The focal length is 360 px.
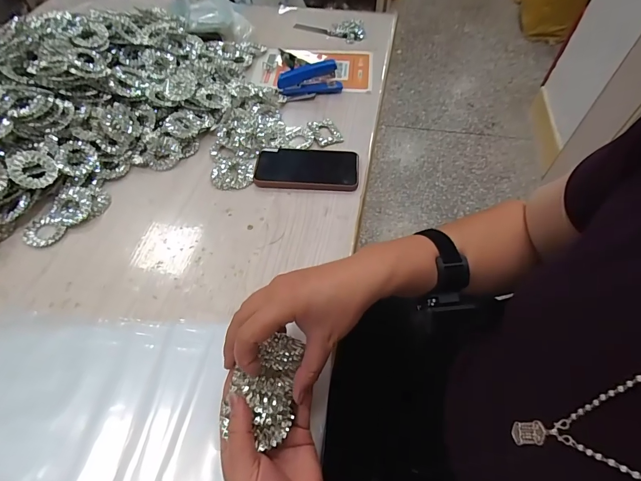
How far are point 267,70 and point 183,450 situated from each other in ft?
2.154

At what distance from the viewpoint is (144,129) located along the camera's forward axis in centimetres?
59.0

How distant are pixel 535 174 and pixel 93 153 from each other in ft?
5.317

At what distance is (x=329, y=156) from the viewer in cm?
56.6

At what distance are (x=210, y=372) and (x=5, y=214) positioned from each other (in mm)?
383

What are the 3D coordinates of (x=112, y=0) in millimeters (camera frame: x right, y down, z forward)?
(-541, -624, 925)

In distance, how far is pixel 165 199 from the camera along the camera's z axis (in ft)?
1.764

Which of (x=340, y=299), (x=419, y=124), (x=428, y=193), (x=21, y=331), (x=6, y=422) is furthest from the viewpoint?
(x=419, y=124)

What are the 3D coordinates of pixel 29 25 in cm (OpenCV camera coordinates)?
(-47.6, -35.2, 58.2)

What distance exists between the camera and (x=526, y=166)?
61.93 inches

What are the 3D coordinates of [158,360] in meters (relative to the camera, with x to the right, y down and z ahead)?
(-0.182, 0.135, 0.399)

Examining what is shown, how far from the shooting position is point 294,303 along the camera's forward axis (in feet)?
0.966

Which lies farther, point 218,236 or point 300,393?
point 218,236

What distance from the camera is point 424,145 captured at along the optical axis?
166.5 cm

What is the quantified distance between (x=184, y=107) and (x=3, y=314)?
15.58 inches

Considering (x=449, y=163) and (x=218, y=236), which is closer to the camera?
(x=218, y=236)

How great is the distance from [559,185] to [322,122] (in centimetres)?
37.1

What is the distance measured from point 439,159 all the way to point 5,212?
1.522 meters

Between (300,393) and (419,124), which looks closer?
(300,393)

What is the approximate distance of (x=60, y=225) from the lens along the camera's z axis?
503 millimetres

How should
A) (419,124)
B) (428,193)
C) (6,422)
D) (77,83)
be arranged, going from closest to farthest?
(6,422), (77,83), (428,193), (419,124)

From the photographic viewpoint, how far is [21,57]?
1.791 feet

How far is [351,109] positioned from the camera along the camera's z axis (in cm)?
65.0
